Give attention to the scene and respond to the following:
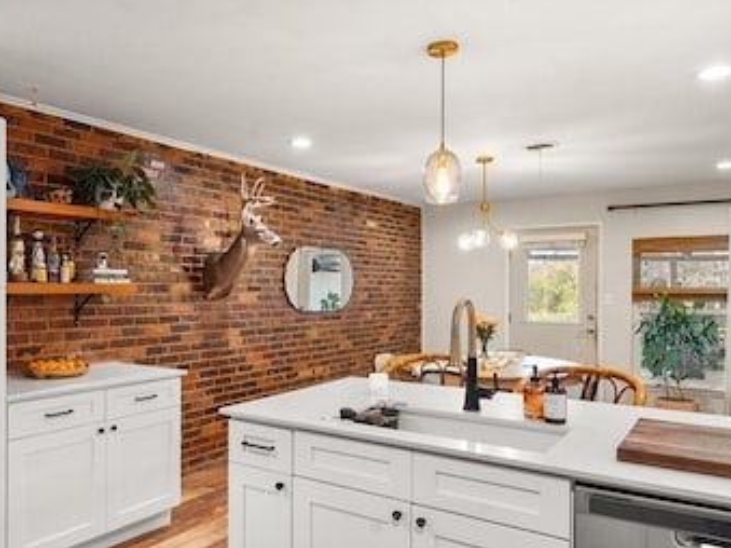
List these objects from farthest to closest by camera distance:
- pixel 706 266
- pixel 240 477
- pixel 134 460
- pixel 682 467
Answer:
pixel 706 266 → pixel 134 460 → pixel 240 477 → pixel 682 467

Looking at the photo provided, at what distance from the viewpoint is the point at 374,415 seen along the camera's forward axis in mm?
2326

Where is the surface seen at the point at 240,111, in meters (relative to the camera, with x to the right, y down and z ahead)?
(-0.72, -0.91, 3.50)

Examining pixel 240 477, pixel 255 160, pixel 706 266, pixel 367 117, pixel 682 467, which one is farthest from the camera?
pixel 706 266

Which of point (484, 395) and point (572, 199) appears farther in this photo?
point (572, 199)

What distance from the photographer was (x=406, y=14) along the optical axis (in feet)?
7.67

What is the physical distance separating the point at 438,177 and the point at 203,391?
101 inches

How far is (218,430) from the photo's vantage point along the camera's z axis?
4519mm

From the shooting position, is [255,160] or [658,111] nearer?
[658,111]

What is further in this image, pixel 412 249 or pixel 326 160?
pixel 412 249

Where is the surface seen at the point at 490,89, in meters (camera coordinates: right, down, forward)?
(0.60, -0.91, 3.25)

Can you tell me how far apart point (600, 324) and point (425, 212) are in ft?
7.45

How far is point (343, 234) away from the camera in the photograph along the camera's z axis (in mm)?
6084

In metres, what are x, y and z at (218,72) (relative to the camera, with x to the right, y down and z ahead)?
(-0.68, -0.93, 2.86)

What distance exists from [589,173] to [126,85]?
4215 millimetres

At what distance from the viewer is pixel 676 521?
166 centimetres

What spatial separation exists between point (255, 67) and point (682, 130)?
289cm

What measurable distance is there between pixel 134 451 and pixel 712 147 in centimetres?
443

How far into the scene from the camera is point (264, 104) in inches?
134

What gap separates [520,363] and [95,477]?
334 centimetres

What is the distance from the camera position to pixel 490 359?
5.05 metres

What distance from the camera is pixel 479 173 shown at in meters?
5.67

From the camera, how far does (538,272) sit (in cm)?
735
